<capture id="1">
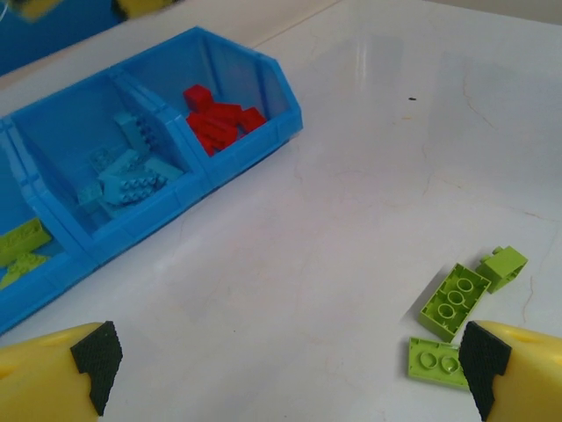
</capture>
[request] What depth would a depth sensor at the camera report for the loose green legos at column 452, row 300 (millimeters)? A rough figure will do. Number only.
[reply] 306
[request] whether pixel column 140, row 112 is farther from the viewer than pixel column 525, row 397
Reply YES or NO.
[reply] YES.
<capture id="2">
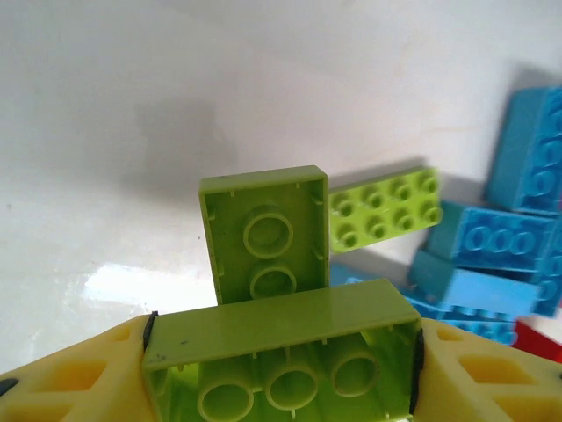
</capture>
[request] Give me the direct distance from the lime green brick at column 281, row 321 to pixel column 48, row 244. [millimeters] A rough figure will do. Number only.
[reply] 115
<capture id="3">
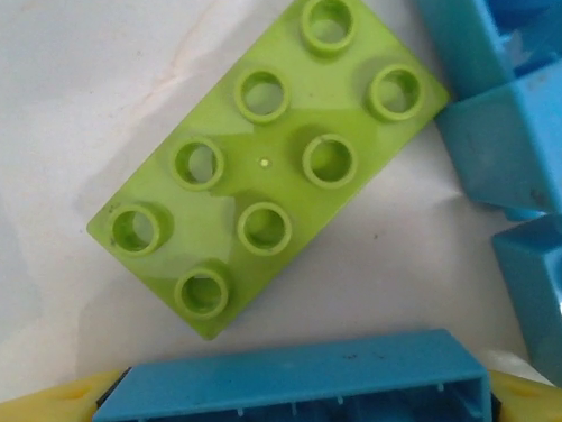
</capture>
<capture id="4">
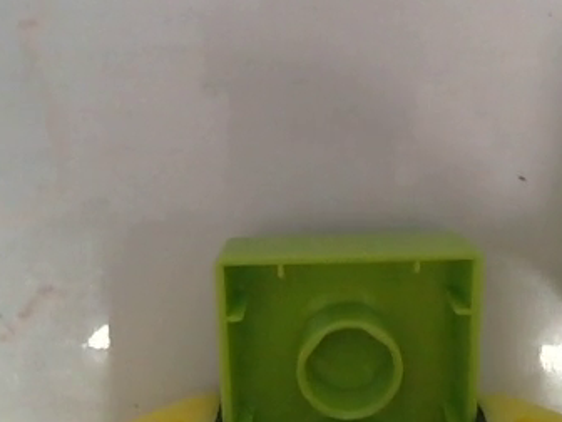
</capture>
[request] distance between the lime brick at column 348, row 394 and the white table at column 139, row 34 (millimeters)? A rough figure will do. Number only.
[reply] 52
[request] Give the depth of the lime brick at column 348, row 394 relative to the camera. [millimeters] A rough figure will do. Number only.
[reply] 79
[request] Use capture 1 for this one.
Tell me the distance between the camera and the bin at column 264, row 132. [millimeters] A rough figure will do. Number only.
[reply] 434
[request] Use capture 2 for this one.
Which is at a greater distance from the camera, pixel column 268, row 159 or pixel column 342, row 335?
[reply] pixel column 268, row 159
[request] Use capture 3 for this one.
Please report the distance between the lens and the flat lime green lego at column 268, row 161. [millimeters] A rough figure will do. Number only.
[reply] 79
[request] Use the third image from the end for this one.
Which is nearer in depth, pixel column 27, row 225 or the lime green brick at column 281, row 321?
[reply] lime green brick at column 281, row 321
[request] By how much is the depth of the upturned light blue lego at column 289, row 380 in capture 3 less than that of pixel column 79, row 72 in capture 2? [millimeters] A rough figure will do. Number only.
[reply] 58
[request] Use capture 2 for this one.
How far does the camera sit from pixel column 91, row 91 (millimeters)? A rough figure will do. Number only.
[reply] 135
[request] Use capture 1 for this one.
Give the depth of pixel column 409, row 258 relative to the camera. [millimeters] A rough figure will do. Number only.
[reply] 350
